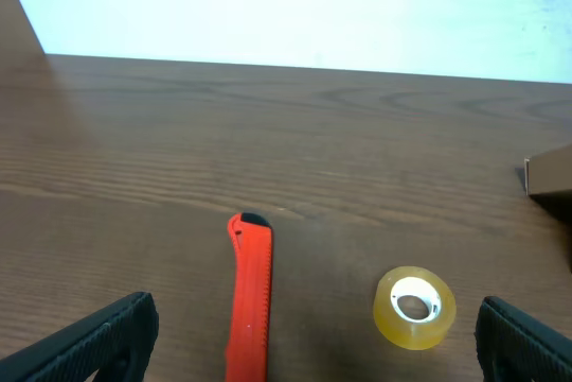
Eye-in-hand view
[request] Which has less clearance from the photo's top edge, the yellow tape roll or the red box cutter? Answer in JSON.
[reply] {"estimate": "the red box cutter"}
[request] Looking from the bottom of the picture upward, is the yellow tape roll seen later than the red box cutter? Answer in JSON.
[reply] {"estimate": "no"}
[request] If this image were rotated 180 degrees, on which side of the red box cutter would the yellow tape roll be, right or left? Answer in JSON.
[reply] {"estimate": "left"}
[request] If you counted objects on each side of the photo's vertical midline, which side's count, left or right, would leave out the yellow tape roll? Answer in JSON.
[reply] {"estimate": "left"}
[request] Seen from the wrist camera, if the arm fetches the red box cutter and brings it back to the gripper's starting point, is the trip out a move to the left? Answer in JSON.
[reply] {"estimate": "yes"}
